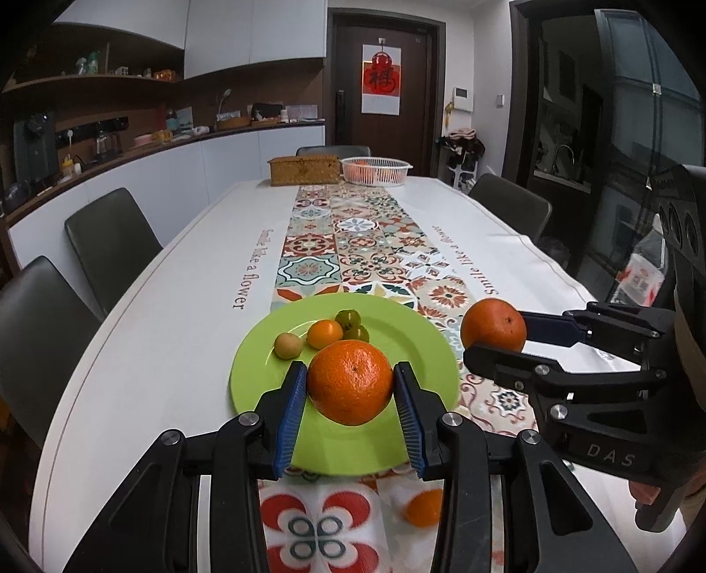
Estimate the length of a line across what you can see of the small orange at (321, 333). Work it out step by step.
True span ≈ 3.7 cm
Endpoints: (307, 340), (340, 325)
Apparent span = sqrt((340 - 307)^2 + (340 - 325)^2) = 36 px
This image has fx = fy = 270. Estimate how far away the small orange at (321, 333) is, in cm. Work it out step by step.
Depth = focal length * true span / apparent span = 270 * 3.7 / 36 = 27.8 cm
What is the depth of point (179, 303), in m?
0.35
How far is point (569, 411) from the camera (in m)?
0.07
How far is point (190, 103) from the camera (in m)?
1.44
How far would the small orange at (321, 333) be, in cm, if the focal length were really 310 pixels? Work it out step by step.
Depth = focal length * true span / apparent span = 310 * 3.7 / 36 = 31.9 cm
